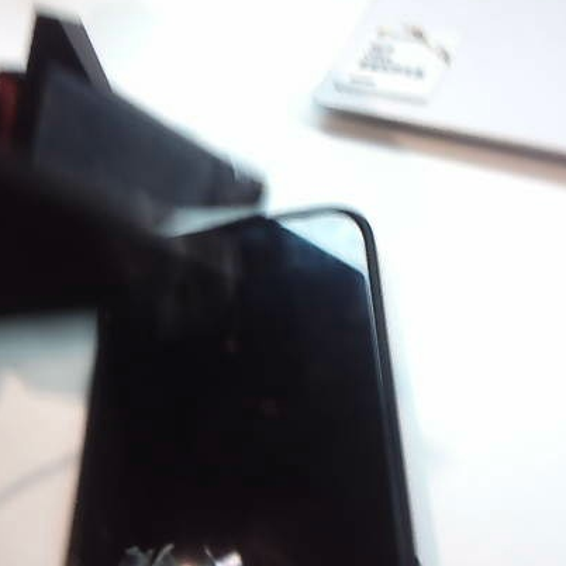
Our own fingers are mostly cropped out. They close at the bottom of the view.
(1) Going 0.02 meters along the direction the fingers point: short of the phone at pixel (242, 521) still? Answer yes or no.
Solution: yes
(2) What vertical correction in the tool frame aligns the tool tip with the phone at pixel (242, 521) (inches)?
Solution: down 1.4 inches
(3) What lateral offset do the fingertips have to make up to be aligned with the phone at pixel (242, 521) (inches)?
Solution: right 0.7 inches
